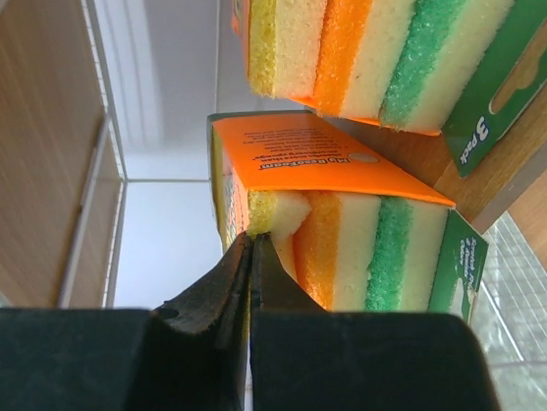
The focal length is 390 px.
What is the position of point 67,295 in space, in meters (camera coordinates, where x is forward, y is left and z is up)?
(0.196, 0.106, -0.046)

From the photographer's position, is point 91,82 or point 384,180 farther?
point 91,82

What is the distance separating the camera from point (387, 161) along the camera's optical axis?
15.9 centimetres

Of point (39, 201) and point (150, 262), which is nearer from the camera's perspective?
point (39, 201)

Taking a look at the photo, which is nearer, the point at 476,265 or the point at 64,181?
the point at 476,265

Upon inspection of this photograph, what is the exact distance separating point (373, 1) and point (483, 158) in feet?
0.184

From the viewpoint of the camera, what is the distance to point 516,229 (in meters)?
0.407

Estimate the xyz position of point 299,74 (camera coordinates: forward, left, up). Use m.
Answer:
(0.126, -0.008, 0.043)

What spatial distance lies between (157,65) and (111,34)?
3.9 cm

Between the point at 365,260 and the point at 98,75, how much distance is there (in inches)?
9.42

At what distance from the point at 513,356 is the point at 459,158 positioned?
0.405 meters

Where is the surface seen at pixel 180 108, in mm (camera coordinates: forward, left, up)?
(337, 82, 85)

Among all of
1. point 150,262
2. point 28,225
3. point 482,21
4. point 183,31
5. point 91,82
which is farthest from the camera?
point 150,262

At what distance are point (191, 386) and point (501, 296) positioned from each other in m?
0.477

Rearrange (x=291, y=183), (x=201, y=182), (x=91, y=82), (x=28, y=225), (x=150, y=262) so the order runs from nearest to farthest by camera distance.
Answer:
(x=291, y=183) < (x=28, y=225) < (x=91, y=82) < (x=201, y=182) < (x=150, y=262)

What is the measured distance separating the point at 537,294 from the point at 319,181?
1.220ft

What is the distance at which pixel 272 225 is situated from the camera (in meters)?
0.135

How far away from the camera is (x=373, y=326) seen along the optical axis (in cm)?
3.3

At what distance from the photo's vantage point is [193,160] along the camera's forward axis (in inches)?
15.16

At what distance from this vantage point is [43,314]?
3.5cm

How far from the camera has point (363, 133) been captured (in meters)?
0.188

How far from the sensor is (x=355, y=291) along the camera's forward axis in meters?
0.145

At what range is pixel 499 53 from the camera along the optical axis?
10.5 centimetres
